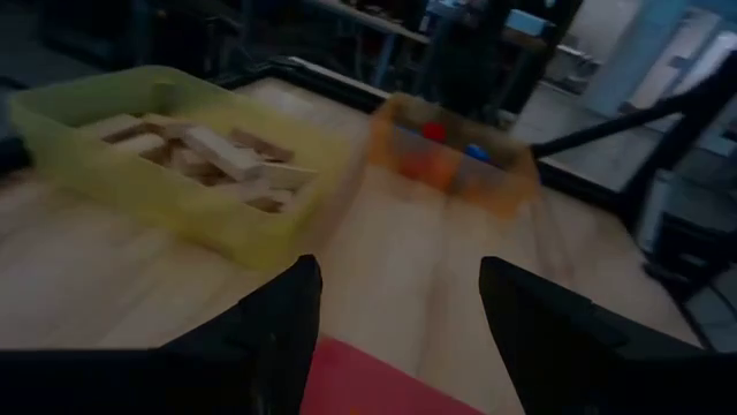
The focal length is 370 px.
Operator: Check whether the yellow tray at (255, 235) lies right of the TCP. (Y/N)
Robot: N
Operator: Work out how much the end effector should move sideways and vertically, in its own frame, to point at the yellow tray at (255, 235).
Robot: left 4.1 inches, down 2.6 inches
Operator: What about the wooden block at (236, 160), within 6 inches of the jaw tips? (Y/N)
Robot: N
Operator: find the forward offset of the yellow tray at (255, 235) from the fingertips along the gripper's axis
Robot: 7.0 inches
